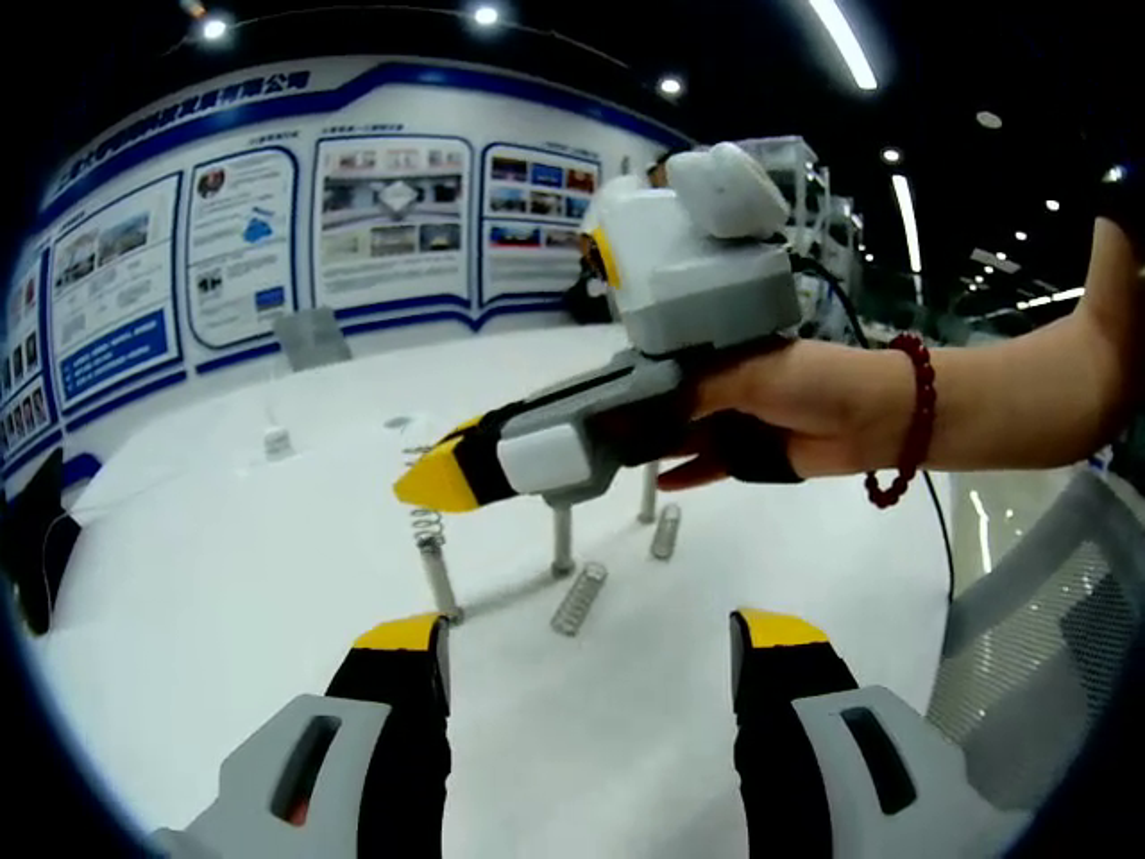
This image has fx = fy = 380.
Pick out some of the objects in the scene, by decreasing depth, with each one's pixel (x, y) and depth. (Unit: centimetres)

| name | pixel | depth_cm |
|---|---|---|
| metal rod | [648, 507] | 29.3 |
| metal rod | [562, 564] | 23.8 |
| metal spring | [580, 598] | 21.4 |
| metal rod | [430, 548] | 17.6 |

